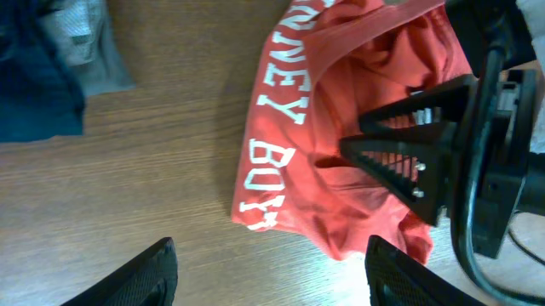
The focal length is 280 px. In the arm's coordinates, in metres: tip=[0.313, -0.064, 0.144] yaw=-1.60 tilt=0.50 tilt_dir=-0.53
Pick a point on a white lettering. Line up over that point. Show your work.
White lettering: at (269, 171)
Spot straight below the gripper: (227, 186)
Gap right in the picture ≈ 0.027 m
Gap up in the picture ≈ 0.018 m
Picture right, in the arm's axes = (cos(yaw), sin(yaw)) = (cos(-1.60), sin(-1.60)) = (-0.029, -1.000)
Picture up, in the arm's axes = (-sin(yaw), cos(yaw)) = (1.000, -0.029)
Move = gap right × picture right + gap up × picture up = 0.027 × (-0.029, -1.000) + 0.018 × (1.000, -0.029) = (0.017, -0.028) m
Goal = tip + move = (0.313, -0.064) + (0.017, -0.028) = (0.330, -0.092) m
Length of the move = √(0.017² + (-0.028)²) = 0.033 m
Lined up already (within 0.02 m)? 0.033 ≥ 0.02, so no
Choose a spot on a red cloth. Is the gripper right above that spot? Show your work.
Red cloth: at (356, 52)
Spot straight below the gripper: (227, 186)
Gap right in the picture ≈ 0.094 m
Gap up in the picture ≈ 0.112 m
Picture right, in the arm's axes = (cos(yaw), sin(yaw)) = (cos(-1.60), sin(-1.60)) = (-0.029, -1.000)
Picture up, in the arm's axes = (-sin(yaw), cos(yaw)) = (1.000, -0.029)
Move = gap right × picture right + gap up × picture up = 0.094 × (-0.029, -1.000) + 0.112 × (1.000, -0.029) = (0.109, -0.097) m
Goal = tip + move = (0.313, -0.064) + (0.109, -0.097) = (0.422, -0.161) m
Length of the move = √(0.109² + (-0.097)²) = 0.146 m
Lined up (within 0.02 m)? 0.146 ≥ 0.02, so no
